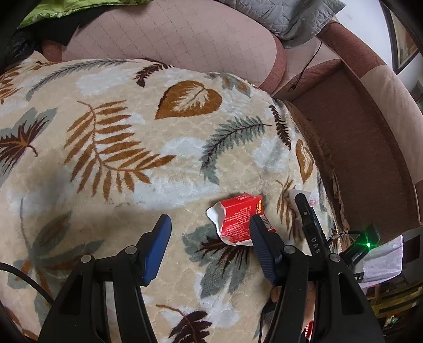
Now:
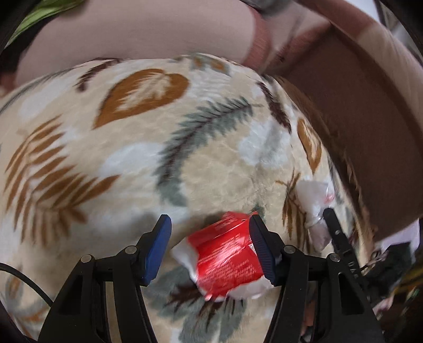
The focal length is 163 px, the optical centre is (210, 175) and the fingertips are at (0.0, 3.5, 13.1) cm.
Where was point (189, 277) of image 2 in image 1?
[216, 231]
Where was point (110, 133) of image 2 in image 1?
[168, 125]
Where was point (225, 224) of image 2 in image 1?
[242, 198]
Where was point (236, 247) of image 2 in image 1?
[247, 216]
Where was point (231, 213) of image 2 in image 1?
[246, 193]
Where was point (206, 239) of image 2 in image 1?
[231, 204]
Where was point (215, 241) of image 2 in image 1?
[236, 207]
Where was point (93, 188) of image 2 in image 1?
[157, 160]
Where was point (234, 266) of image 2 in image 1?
[245, 229]
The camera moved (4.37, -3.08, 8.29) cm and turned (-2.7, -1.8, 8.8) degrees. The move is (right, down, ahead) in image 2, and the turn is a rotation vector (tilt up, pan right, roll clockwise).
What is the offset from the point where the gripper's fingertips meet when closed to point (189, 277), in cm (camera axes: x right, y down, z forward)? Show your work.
Same point in image 1: (216, 231)
Lens distortion: too large to triangulate
Depth ≈ 12.9 cm
Right of the camera ≈ -2.0 cm
Down from the camera ≈ 9.4 cm
Offset = (right, down, depth) - fingertips = (-2.0, 9.4, 12.9) - (0.0, 3.5, 13.1) = (-2.0, 5.9, -0.2) cm
Between the fingers? no
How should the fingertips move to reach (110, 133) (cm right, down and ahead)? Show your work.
Same point in image 1: (168, 125)
Lens distortion: too large to triangulate
Depth ≈ 15.5 cm
Right of the camera ≈ -11.3 cm
Down from the camera ≈ -4.8 cm
Offset = (right, down, depth) - fingertips = (-11.3, -4.8, 15.5) - (0.0, 3.5, 13.1) = (-11.3, -8.3, 2.4) cm
Between the fingers? no
